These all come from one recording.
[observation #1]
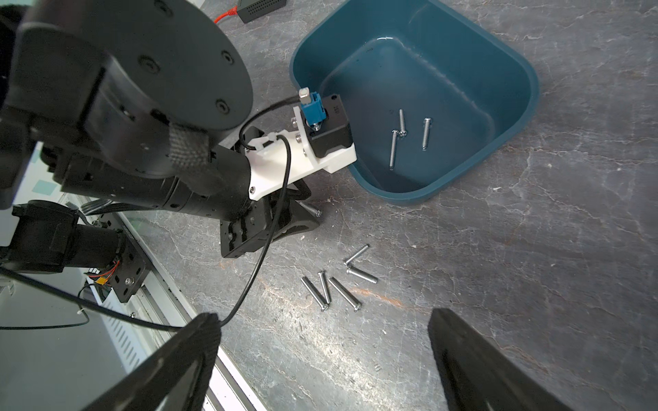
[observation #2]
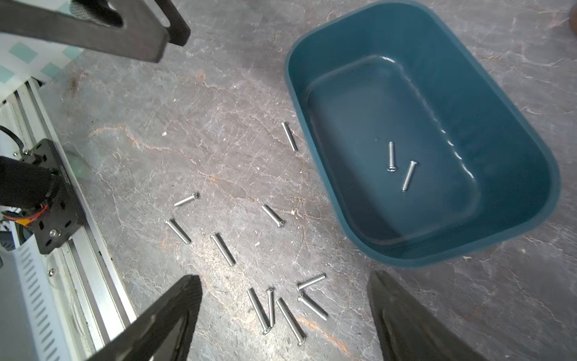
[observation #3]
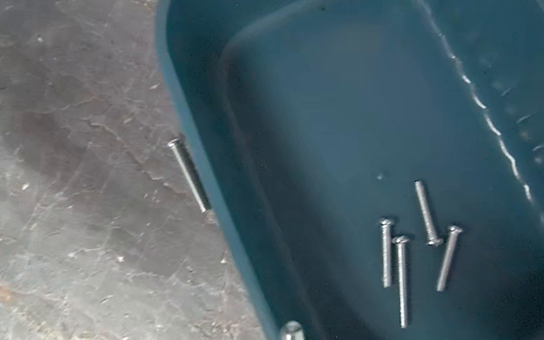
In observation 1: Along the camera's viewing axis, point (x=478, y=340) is 74 millimeters out.
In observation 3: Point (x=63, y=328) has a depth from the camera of 231 millimeters.
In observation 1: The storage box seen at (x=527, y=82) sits 185 millimeters from the camera.
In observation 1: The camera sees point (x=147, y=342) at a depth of 332 millimeters.
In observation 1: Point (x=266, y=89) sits 397 millimeters from the camera.
